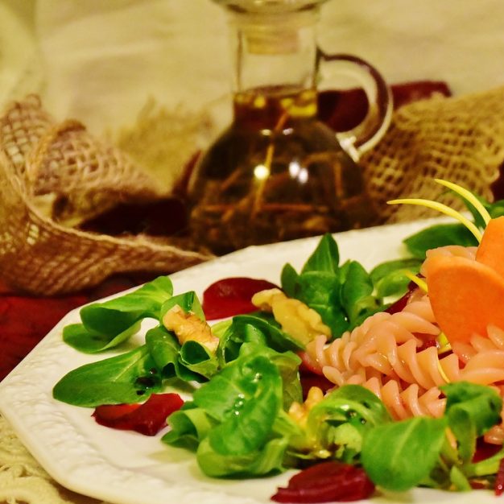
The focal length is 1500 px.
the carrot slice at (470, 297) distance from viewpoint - 42.6 centimeters
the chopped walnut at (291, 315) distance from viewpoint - 48.6 centimeters
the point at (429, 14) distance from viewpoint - 80.8 centimeters
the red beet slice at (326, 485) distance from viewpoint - 37.3 centimeters
